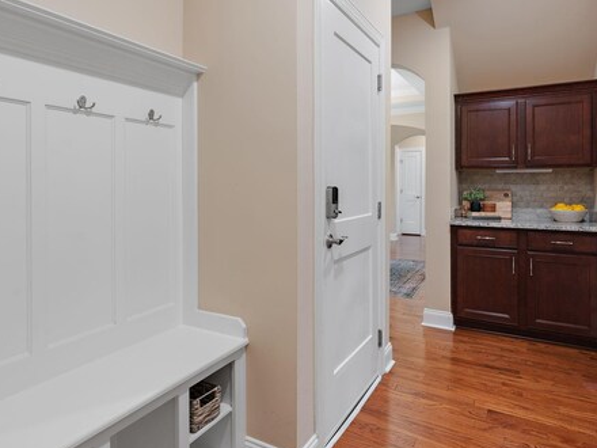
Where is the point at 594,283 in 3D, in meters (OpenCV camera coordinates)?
(2.12, 0.42, 3.18)

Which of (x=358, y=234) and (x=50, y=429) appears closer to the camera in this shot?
(x=50, y=429)

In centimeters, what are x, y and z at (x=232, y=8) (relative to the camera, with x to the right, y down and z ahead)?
(-29, -93, 174)

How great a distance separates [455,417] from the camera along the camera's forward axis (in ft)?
7.55

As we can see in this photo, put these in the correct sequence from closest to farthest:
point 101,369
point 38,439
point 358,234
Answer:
point 38,439 → point 101,369 → point 358,234

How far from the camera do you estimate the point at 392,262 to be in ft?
21.3

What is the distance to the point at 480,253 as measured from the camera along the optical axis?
352cm

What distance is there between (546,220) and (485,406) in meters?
2.10

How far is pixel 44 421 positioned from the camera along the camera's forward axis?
118 cm

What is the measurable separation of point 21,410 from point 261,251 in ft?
3.13

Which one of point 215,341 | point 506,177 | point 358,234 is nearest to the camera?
point 215,341

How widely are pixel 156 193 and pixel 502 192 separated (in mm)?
3318

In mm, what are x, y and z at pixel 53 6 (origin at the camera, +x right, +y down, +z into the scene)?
(-845, -750, 1352)

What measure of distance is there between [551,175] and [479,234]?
97cm

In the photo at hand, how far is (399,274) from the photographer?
18.4 feet

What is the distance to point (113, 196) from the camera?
159 cm

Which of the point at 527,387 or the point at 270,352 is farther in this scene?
the point at 527,387

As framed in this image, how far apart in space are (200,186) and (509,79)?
3117 mm

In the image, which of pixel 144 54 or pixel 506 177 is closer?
pixel 144 54

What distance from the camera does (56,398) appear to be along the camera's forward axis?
1.31 m

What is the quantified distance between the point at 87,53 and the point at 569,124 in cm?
353

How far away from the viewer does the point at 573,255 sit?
3230mm

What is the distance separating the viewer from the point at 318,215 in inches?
71.5
